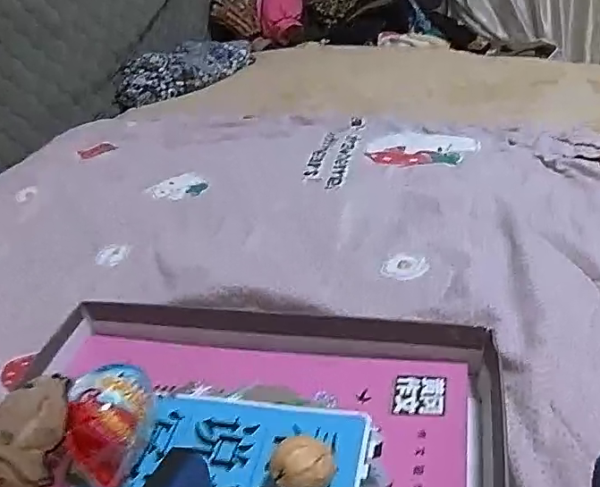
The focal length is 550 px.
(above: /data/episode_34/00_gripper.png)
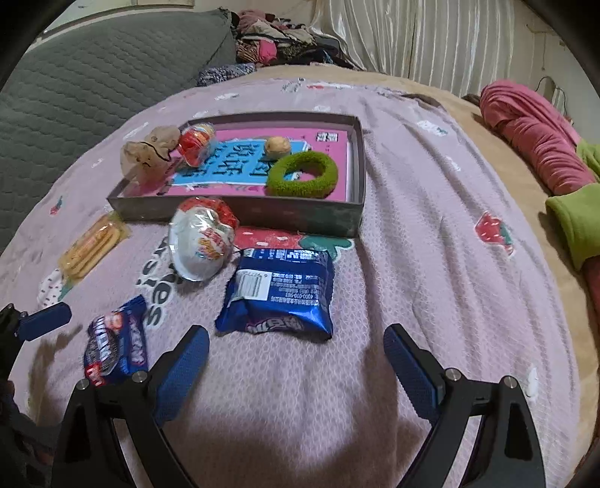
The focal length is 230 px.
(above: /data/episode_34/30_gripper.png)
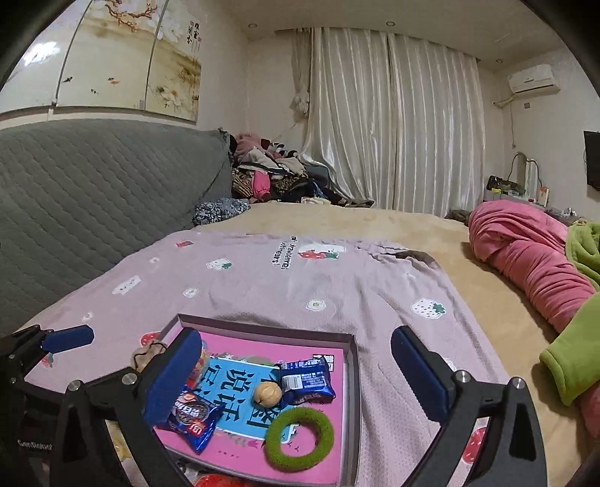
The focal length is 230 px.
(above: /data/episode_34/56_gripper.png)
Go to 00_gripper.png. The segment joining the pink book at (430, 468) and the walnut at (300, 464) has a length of 73 millimeters.
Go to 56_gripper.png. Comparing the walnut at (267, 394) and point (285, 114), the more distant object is point (285, 114).
